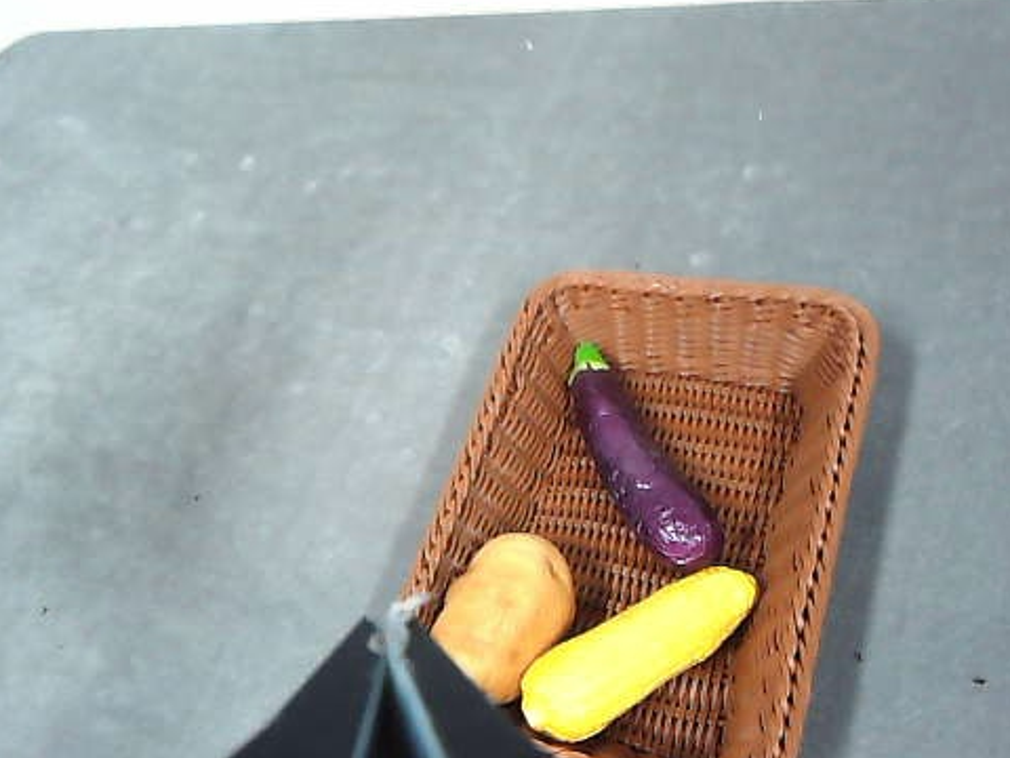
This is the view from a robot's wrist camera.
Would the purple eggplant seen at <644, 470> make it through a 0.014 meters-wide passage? No.
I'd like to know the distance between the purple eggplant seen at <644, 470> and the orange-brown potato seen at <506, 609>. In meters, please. About 0.108 meters.
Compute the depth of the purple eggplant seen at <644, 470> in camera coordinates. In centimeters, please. About 49.1 centimeters.
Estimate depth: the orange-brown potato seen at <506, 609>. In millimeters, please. About 452 millimeters.
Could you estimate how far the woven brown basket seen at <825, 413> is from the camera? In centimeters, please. About 49.2 centimeters.
